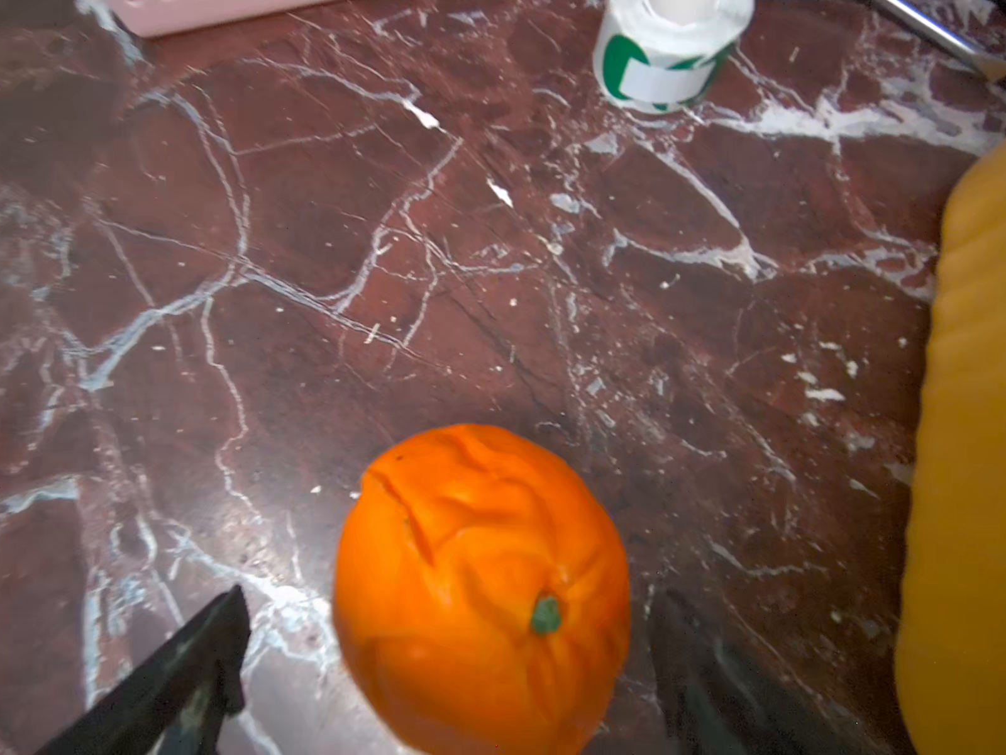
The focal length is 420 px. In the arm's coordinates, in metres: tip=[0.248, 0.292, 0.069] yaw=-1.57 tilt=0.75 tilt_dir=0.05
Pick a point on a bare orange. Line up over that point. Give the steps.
Bare orange: at (481, 588)
Going straight down, the gripper lands at: (447, 614)
Offset right in the image ≈ 0.007 m
Offset up in the image ≈ 0.007 m
Image right, in the arm's axes = (cos(yaw), sin(yaw)) = (cos(-1.57), sin(-1.57)) = (0.001, -1.000)
Image up, in the arm's axes = (-sin(yaw), cos(yaw)) = (1.000, 0.001)
Move = offset right × image right + offset up × image up = 0.007 × (0.001, -1.000) + 0.007 × (1.000, 0.001) = (0.007, -0.007) m
Target = tip + move = (0.248, 0.292) + (0.007, -0.007) = (0.255, 0.285) m
Length of the move = √(0.007² + (-0.007)²) = 0.010 m
Lined up before moving (within 0.02 m)? 0.010 < 0.02, so yes
